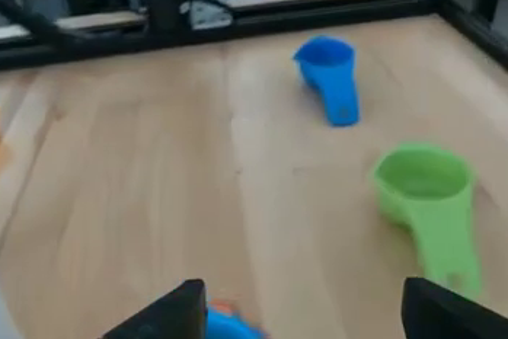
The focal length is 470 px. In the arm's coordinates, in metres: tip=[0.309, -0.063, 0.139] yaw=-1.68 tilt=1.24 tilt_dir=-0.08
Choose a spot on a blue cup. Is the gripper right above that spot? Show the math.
Blue cup: at (323, 58)
Where the gripper would land: below the image
Error right in the image ≈ 0.051 m
Error up in the image ≈ 0.427 m
Image right, in the arm's axes = (cos(yaw), sin(yaw)) = (cos(-1.68), sin(-1.68)) = (-0.109, -0.994)
Image up, in the arm's axes = (-sin(yaw), cos(yaw)) = (0.994, -0.109)
Move = error right · image right + error up · image up = 0.051 · (-0.109, -0.994) + 0.427 · (0.994, -0.109) = (0.419, -0.097) m
Target = tip + move = (0.309, -0.063) + (0.419, -0.097) = (0.728, -0.160) m
Distance to move = √(0.419² + (-0.097)²) = 0.430 m
Lined up (within 0.02 m)? 0.430 ≥ 0.02, so no
